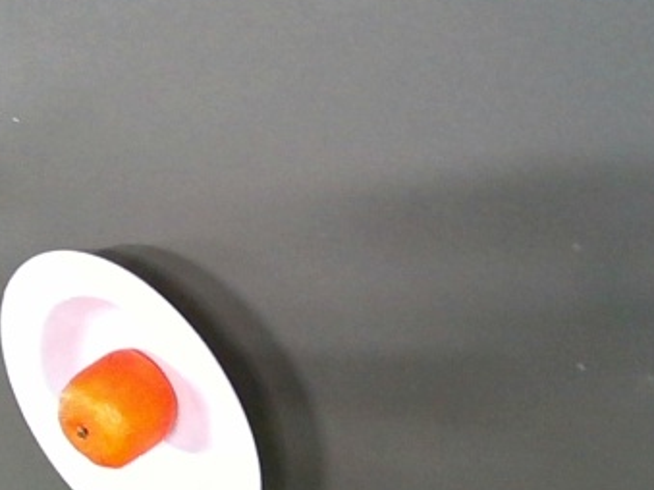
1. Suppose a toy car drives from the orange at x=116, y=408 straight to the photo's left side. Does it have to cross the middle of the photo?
no
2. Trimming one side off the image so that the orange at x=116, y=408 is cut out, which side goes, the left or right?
left
